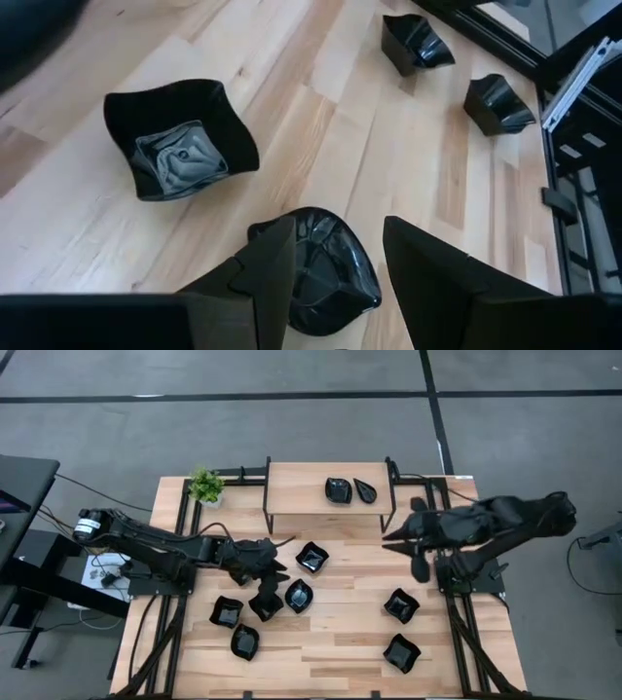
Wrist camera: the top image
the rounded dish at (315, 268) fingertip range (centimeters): 13
